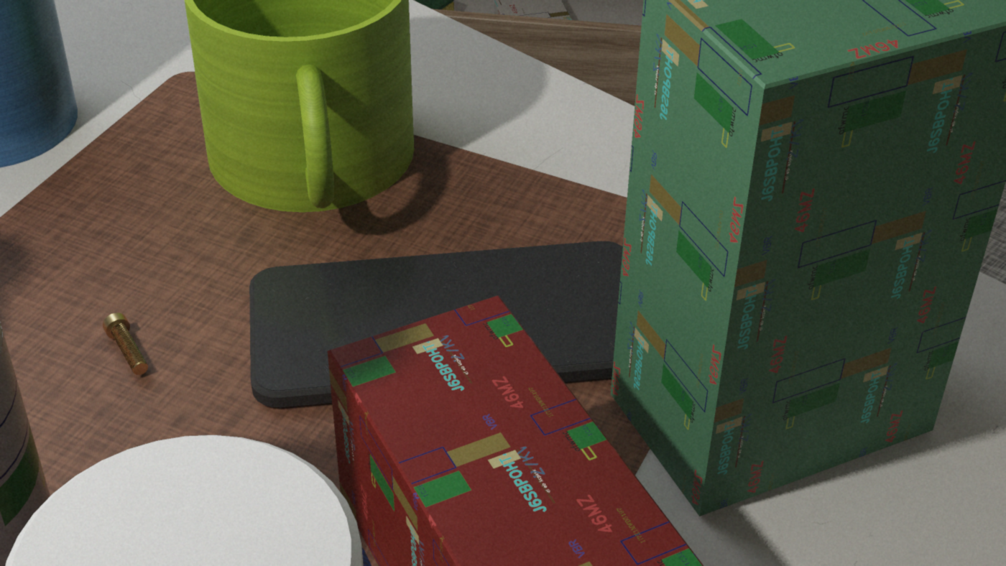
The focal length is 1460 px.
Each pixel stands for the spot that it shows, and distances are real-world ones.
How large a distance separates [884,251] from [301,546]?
226mm

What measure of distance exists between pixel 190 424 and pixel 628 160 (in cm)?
23.3

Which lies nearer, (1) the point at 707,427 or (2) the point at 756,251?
(2) the point at 756,251

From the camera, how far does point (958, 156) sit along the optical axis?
0.43m

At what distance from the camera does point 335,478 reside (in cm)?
50.2

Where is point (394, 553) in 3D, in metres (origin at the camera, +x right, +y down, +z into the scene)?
(-0.033, 0.083, 0.447)

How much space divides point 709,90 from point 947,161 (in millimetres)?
80

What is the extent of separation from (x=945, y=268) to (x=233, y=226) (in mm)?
290

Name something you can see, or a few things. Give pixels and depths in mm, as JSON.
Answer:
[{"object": "phone", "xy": [423, 286], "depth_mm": 566}, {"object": "mug", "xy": [309, 79], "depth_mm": 557}]

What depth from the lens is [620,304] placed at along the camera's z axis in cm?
50.3

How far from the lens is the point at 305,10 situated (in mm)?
651

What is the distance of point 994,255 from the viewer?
1760 millimetres

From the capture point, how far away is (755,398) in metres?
0.46

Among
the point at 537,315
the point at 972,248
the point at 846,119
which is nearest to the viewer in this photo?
the point at 846,119

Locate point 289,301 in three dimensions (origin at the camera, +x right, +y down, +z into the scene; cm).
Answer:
(-8.1, 0.7, 55.9)

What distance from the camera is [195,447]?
1.032 feet

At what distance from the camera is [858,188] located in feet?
1.38

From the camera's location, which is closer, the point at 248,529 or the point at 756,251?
the point at 248,529
